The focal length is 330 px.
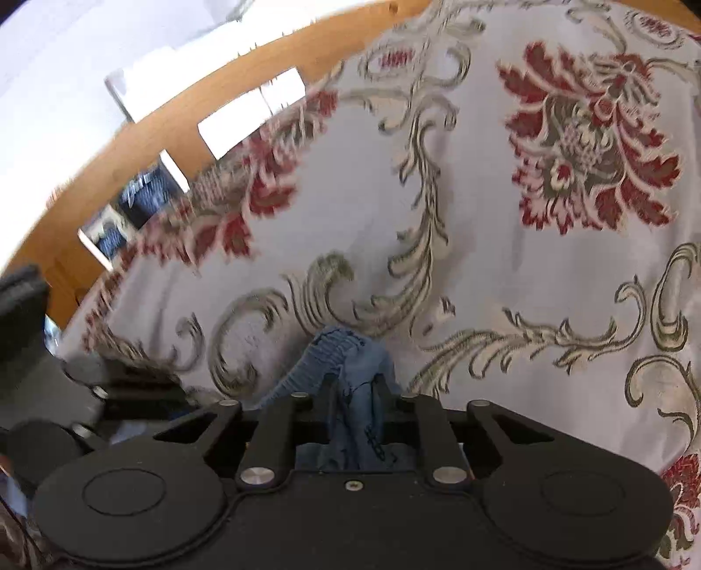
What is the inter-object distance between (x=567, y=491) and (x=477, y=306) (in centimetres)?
14.6

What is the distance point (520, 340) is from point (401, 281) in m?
0.078

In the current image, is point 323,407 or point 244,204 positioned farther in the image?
point 244,204

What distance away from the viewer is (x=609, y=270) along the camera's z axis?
15.5 centimetres

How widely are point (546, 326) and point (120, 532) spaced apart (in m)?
0.203

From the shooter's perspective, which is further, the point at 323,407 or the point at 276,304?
the point at 276,304

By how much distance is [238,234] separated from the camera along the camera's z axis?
0.663 feet

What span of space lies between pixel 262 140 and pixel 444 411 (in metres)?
0.242

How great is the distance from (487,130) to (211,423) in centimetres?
22.5

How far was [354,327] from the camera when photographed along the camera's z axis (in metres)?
0.188

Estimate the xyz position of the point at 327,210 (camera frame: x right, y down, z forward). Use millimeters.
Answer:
(-16, -54, 193)

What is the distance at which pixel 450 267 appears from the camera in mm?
187

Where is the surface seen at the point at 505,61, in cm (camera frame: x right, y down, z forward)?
(11.5, -18.2, 18.0)

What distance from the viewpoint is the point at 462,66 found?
0.640ft

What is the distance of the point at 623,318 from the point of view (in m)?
0.145

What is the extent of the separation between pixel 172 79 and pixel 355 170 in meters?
1.673

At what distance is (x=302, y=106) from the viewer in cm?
23.9

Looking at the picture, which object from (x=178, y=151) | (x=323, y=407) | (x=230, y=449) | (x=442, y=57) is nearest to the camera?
(x=230, y=449)

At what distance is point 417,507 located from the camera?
1.90 inches

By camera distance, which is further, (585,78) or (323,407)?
(585,78)

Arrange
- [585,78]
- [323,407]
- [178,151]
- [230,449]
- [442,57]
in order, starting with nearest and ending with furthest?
[230,449], [323,407], [585,78], [442,57], [178,151]

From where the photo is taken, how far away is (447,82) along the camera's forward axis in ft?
0.649

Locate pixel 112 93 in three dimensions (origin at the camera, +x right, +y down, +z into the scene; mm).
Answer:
(-1173, -1002, 1010)
